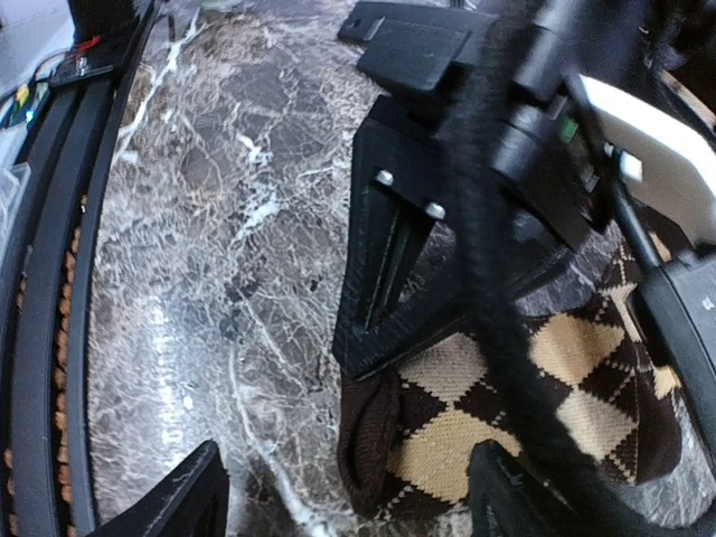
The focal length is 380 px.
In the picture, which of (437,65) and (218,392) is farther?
(218,392)

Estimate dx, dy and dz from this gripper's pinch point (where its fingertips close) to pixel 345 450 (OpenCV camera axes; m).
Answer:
(-0.001, 0.006, 0.020)

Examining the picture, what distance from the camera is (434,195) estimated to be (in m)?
0.10

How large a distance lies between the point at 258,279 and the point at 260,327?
0.071 ft

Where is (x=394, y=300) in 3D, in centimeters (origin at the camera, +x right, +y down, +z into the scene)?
(1.6, 1.1, 13.1)

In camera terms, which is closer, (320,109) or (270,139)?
(270,139)

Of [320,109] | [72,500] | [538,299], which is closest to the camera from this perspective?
[72,500]

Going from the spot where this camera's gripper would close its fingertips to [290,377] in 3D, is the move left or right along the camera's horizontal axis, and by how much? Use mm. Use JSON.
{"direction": "left", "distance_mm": 21}

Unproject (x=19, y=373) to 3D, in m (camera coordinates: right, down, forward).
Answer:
(-0.137, 0.043, 0.116)

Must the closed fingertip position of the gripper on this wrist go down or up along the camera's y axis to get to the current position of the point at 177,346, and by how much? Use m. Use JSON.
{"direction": "up", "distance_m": 0.023}

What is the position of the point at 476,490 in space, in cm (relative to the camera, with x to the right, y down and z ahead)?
(3.7, 6.3, 9.3)

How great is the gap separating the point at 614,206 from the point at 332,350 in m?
0.10

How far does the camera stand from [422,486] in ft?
0.37

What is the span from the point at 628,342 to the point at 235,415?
0.544 ft

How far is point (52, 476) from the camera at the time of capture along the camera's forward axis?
3.86 inches

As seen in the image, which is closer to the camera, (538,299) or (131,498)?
(131,498)

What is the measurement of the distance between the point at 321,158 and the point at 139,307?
4.66 inches

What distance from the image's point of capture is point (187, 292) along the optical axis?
14.7 centimetres

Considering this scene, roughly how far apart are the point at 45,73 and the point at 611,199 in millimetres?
388

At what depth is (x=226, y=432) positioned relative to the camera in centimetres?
12.0

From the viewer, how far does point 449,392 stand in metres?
0.13

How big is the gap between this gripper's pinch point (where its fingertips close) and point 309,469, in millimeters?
30

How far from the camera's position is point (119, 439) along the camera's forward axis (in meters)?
0.11

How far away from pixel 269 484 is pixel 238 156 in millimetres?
159

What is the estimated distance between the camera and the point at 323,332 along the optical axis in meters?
0.14

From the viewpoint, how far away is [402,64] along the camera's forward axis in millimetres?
71

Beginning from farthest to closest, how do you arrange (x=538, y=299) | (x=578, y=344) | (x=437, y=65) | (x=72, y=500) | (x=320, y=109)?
(x=320, y=109) > (x=538, y=299) > (x=578, y=344) > (x=72, y=500) > (x=437, y=65)
